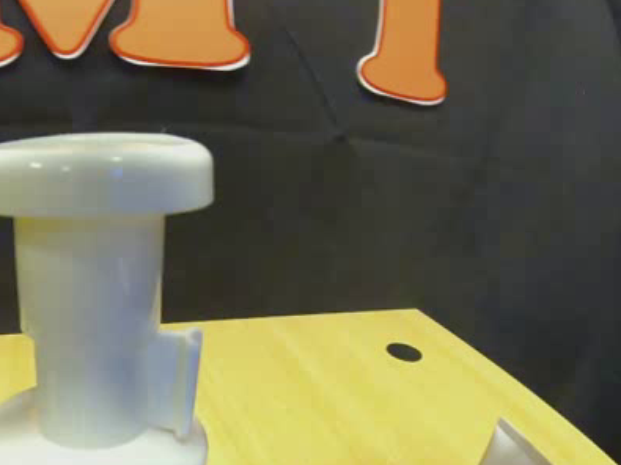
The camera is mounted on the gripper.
Question: Quick one: depth of point <472, 248>?
Answer: roughly 36.3 in

Question: How far is point <233, 165> from point <436, 225>?
Answer: roughly 15.1 in

Question: Distance of point <233, 165> from camera < 50 in? (yes/no)
Answer: yes

Question: What's the distance to point <329, 420> from the camera position?
Answer: roughly 20.7 in

Question: Distance of point <485, 168> from the lens?
Answer: roughly 33.9 in

Question: Please tell me the depth of point <194, 69> as seen from the camera.
Answer: roughly 22.0 in

